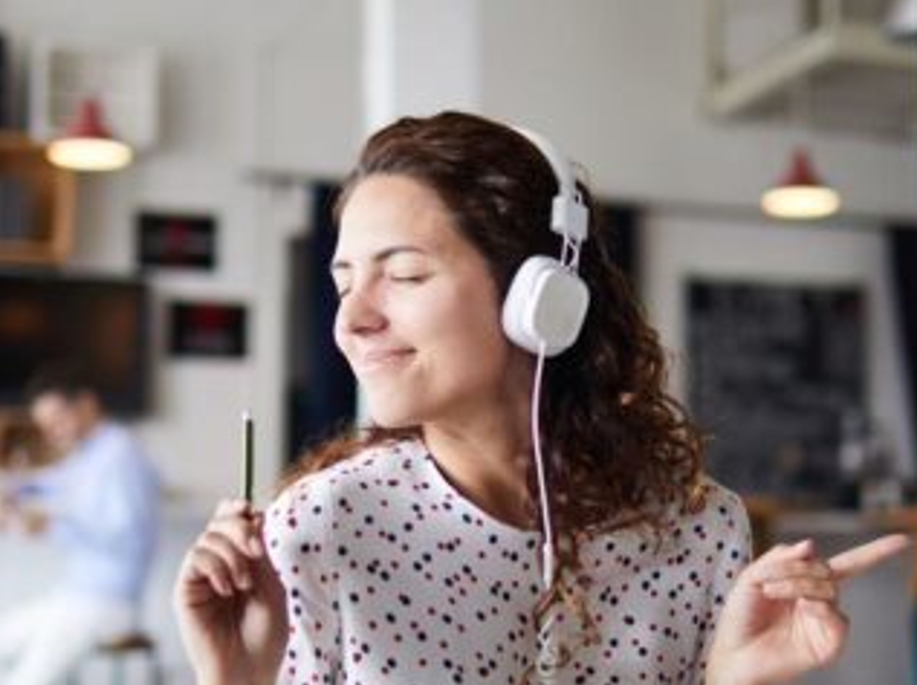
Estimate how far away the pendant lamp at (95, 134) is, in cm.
585.2
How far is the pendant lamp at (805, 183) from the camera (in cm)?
648.4
